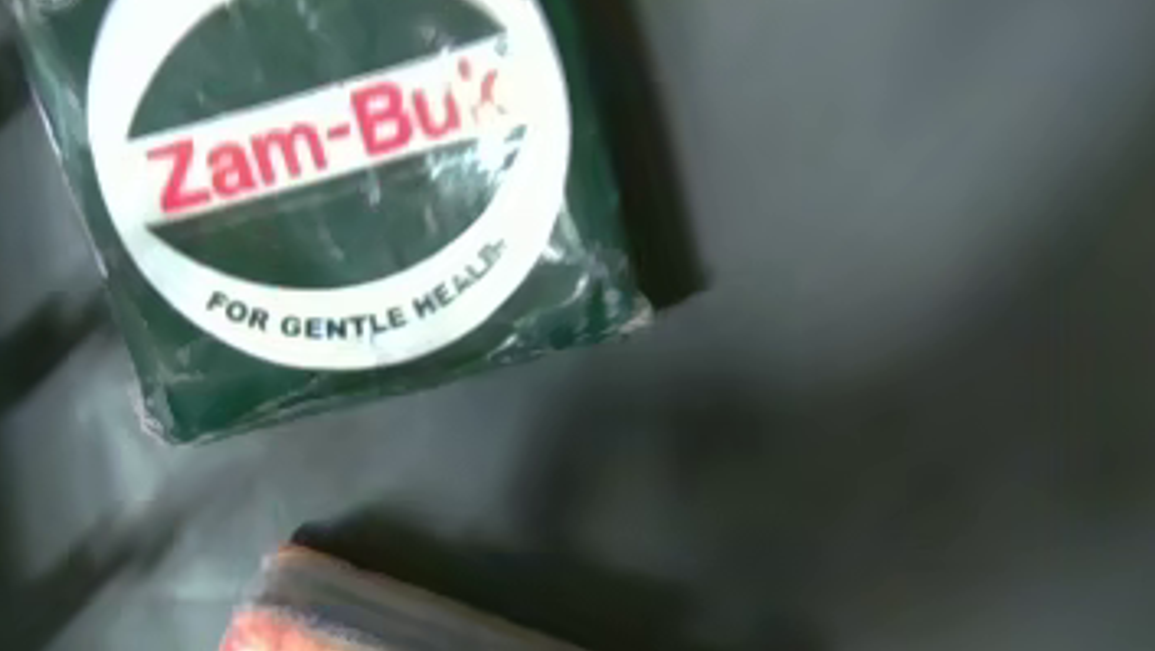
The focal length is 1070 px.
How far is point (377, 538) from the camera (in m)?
0.160
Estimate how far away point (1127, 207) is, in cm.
15.3
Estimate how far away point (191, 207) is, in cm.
12.7
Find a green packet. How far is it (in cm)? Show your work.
Position in the image: (299, 34)
Edges: (75, 194), (578, 61)
Apparent span = √((578 − 75)² + (194 − 61)²) = 520 px
True span ≈ 6.2 cm
Depth = focal length × true span / apparent span = 1070 × 6.2 / 520 = 12.8 cm
